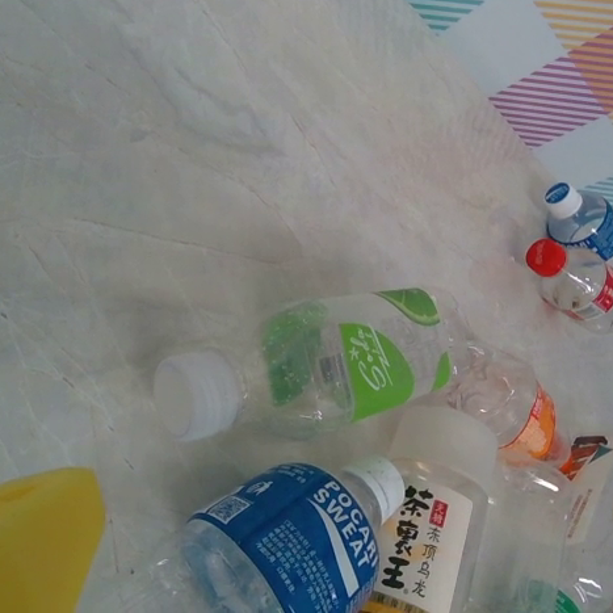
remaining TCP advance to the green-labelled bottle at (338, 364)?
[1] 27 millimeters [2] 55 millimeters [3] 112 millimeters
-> 3
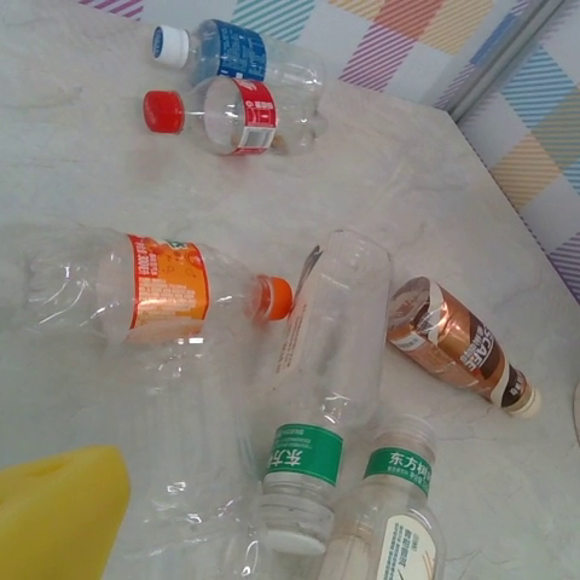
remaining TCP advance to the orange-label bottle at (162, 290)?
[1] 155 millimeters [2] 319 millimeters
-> 1
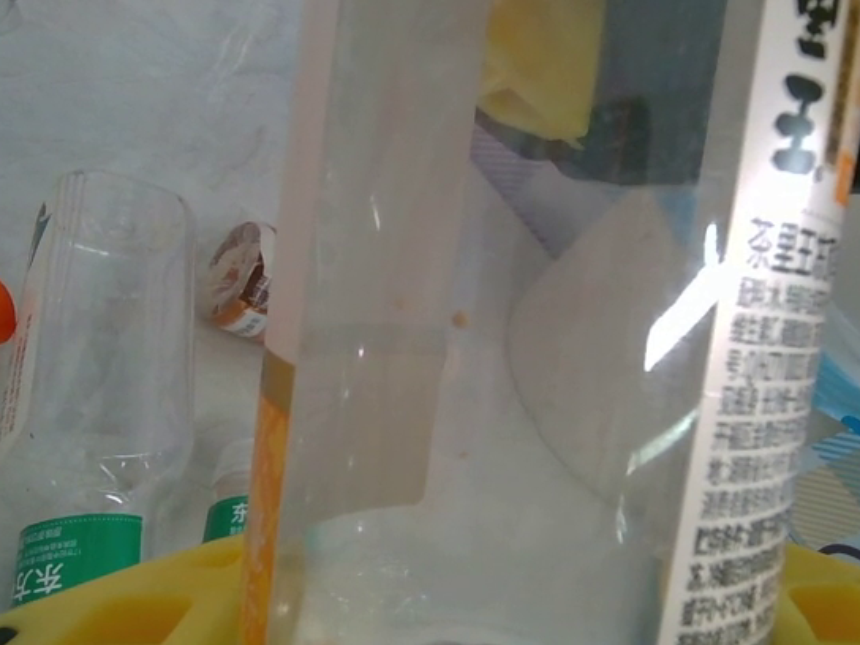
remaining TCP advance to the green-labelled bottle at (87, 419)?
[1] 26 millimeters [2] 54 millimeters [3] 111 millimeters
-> 3
